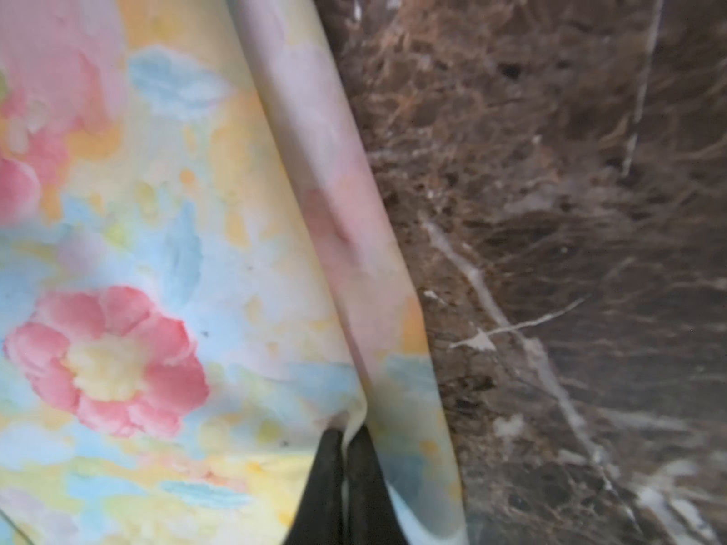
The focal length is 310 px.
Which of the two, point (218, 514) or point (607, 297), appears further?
point (218, 514)

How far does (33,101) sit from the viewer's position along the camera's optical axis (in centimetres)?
6.9

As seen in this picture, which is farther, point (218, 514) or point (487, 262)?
point (218, 514)

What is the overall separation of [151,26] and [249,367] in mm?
79

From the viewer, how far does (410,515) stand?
0.307 feet

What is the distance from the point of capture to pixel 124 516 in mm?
108

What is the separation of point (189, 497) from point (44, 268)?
8.3 cm

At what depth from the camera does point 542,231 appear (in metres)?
0.075

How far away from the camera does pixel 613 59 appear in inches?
2.53

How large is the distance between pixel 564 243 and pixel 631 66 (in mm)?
35

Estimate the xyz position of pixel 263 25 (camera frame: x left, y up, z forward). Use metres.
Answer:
(0.022, 0.051, 0.065)

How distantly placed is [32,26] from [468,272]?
116 millimetres

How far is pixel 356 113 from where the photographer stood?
75 millimetres

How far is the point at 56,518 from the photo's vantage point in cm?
11.1

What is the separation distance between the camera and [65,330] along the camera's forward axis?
0.086 meters

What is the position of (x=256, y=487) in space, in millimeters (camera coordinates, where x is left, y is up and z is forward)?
(35, -65, 98)

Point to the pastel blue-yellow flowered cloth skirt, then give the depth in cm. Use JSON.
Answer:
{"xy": [123, 226], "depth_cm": 7.5}
